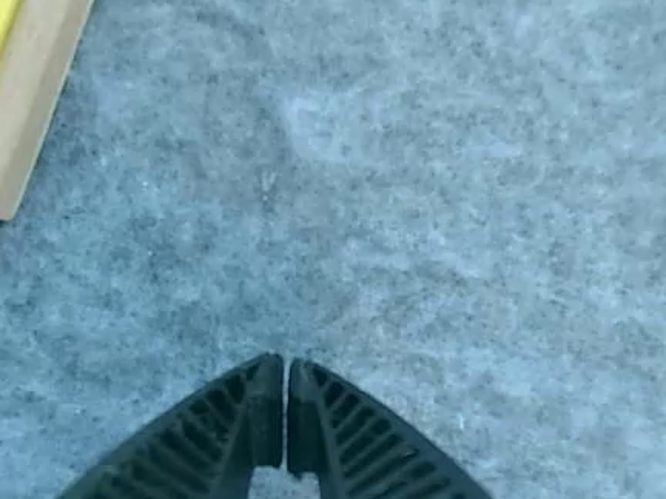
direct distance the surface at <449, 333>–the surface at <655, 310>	1.6 in.
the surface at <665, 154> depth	5.5 in.
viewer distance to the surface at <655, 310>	5.4 in.
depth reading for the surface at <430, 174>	5.5 in.
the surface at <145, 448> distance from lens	3.8 in.
